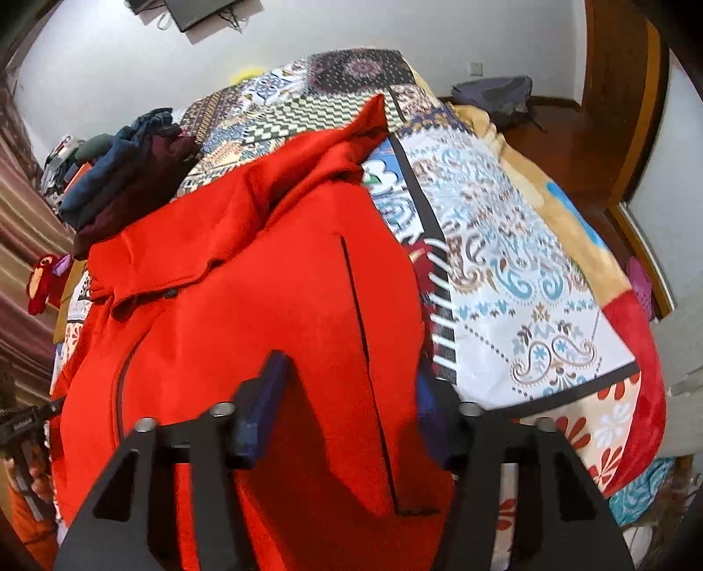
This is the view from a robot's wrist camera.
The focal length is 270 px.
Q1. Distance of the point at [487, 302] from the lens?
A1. The point at [487, 302] sits about 4.4 inches away.

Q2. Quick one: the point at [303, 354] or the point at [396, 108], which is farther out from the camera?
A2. Looks like the point at [396, 108].

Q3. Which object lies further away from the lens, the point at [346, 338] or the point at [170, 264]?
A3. It's the point at [170, 264].

